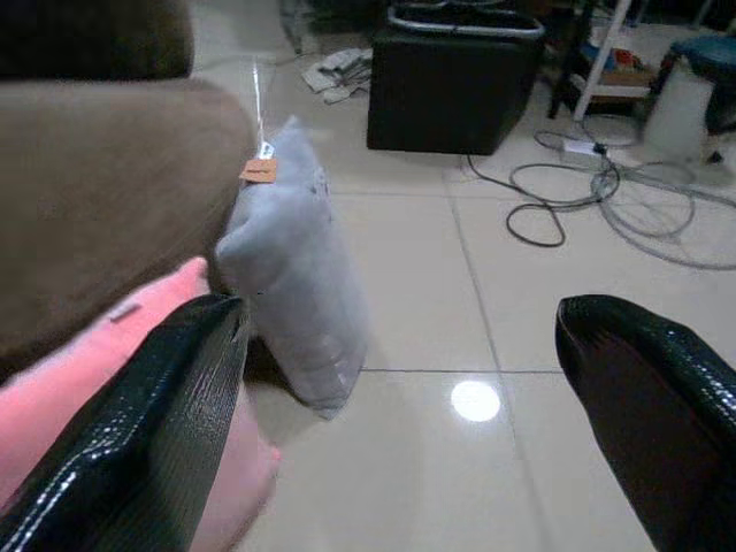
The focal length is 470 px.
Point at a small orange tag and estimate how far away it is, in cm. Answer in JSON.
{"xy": [259, 171], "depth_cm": 56.9}
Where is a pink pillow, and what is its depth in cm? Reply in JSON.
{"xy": [41, 399], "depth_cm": 32.9}
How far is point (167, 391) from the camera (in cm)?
6.4
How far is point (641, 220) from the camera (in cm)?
117.2
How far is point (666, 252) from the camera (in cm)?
108.2
